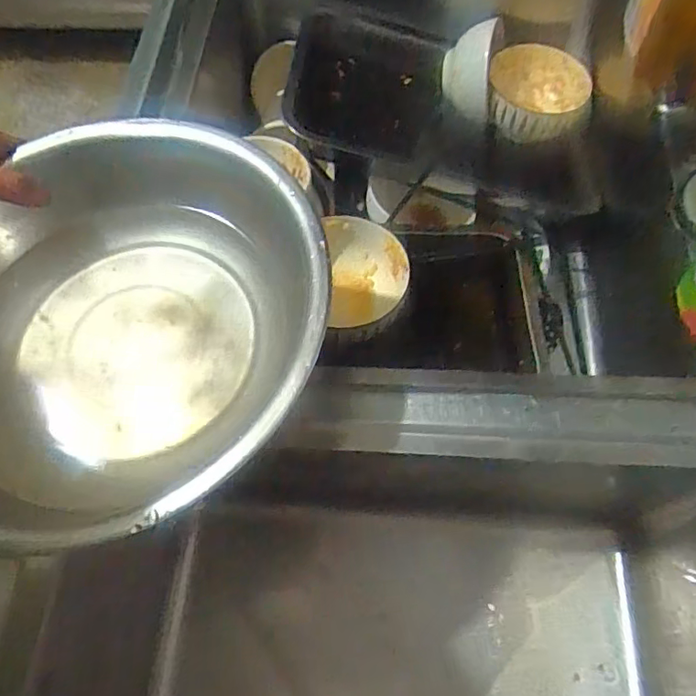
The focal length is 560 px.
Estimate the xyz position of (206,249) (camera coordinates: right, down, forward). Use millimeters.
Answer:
(-107, -74, 424)

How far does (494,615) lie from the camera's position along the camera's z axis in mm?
483

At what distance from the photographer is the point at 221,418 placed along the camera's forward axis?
0.36 metres

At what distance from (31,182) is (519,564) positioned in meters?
0.49

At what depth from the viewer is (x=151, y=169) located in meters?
0.40

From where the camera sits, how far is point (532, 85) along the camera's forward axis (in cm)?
69.9

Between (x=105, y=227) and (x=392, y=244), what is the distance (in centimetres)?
24.4

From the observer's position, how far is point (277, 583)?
506 millimetres

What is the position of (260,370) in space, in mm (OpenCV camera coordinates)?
(-58, 15, 374)

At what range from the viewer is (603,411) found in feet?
1.16

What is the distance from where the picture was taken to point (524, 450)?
1.151 ft

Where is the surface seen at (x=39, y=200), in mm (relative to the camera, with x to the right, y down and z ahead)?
(-215, -103, 390)

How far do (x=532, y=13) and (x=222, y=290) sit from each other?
536mm

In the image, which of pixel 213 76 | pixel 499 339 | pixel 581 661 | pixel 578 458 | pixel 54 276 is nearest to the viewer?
pixel 578 458

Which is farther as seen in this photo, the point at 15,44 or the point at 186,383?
the point at 15,44

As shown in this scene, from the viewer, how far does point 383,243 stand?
526 millimetres

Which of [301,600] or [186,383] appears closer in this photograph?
[186,383]

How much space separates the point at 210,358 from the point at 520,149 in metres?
0.47

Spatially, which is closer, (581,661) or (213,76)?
(581,661)

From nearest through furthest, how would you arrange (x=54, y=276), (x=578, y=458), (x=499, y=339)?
(x=578, y=458)
(x=54, y=276)
(x=499, y=339)

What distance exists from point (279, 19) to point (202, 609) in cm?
65.0

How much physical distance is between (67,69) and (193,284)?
1544mm

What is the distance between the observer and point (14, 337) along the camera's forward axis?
39.0cm
